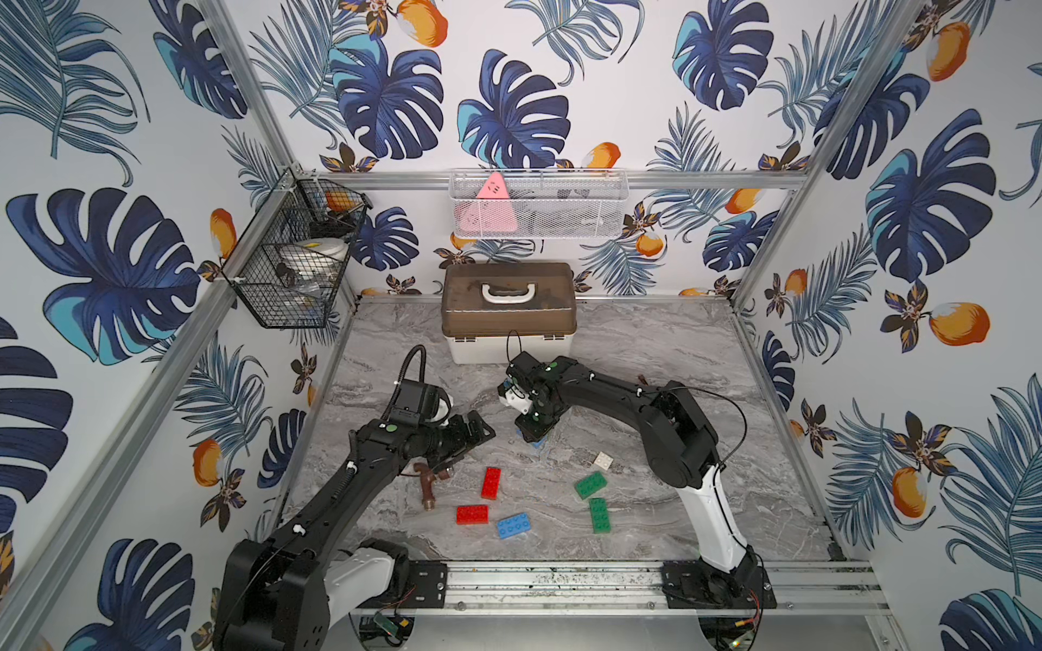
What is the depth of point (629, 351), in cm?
112.2
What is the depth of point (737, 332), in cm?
118.3
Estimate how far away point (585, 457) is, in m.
0.93
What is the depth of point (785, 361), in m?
1.05
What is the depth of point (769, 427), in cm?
97.4
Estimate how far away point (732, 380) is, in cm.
105.7
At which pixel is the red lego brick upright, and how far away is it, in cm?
(489, 486), 86.7 cm
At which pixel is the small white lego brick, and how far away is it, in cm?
(603, 460), 90.4 cm
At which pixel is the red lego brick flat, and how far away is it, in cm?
(465, 513), 83.2 cm
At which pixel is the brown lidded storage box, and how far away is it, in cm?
(482, 321), 97.2 cm
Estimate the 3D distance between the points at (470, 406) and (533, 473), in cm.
23.1
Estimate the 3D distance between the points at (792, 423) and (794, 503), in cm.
23.4
